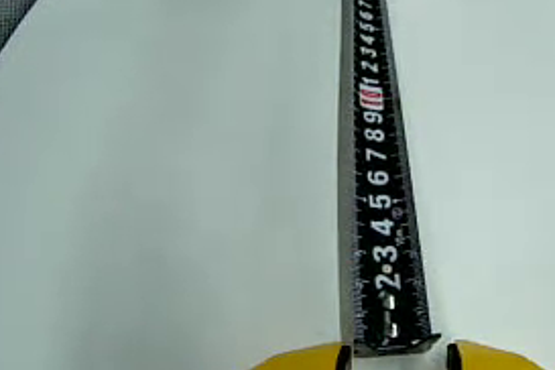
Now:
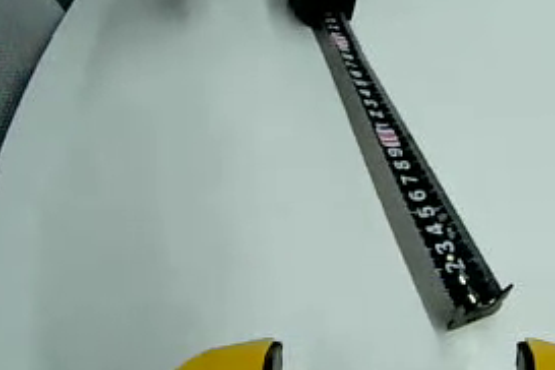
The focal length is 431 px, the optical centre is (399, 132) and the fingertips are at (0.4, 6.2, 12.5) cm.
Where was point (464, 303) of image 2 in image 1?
[382, 333]
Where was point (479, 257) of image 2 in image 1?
[421, 280]
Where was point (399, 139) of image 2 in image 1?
[385, 101]
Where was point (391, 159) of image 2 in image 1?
[363, 125]
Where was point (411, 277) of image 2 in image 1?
[337, 274]
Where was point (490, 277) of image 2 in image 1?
[424, 311]
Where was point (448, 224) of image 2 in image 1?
[400, 225]
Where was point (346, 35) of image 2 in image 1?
out of view
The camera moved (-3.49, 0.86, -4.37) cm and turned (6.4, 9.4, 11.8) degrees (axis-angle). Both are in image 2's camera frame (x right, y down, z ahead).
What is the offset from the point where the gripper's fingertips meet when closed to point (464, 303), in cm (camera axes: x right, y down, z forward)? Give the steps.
Same point in image 1: (382, 333)
Lens distortion: noticeable, but triangulation still works here
Without the rotation = (382, 333) rotated by (-6.4, -9.4, -11.8) degrees = (358, 405)
Parallax in x = 358 − 464 = -106 px
Pixels from centre = 358 − 399 = -41 px
Depth = (focal length × move right − pixels from centre × move ahead) ÷ parallax = (431 × (-3.49) − (-41) × (-4.37)) ÷ (-106) = (-1504.19 − 179.17) ÷ (-106) = -1683.36 ÷ (-106) = 15.9 cm
Right of the camera ≈ 2.5 cm
Down from the camera ≈ 6.7 cm
From the fingertips = (right, down, depth) − fingertips = (2.5, 6.7, 15.9) − (0.4, 6.2, 12.5) = (2.1, 0.5, 3.4) cm
Is that point where the fingertips would close? no
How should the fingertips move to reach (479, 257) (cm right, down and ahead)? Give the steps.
Same point in image 1: (421, 280)
Lens distortion: small
Without the rotation = (421, 280) rotated by (-6.4, -9.4, -11.8) degrees = (386, 335)
Parallax in x = 386 − 479 = -93 px
Pixels from centre = 386 − 399 = -13 px
Depth = (focal length × move right − pixels from centre × move ahead) ÷ parallax = (431 × (-3.49) − (-13) × (-4.37)) ÷ (-93) = (-1504.19 − 56.81) ÷ (-93) = -1561 ÷ (-93) = 16.8 cm
Right of the camera ≈ 3.3 cm
Down from the camera ≈ 5.1 cm
From the fingertips = (right, down, depth) − fingertips = (3.3, 5.1, 16.8) − (0.4, 6.2, 12.5) = (2.9, -1.1, 4.3) cm
Is that point where the fingertips would close? no
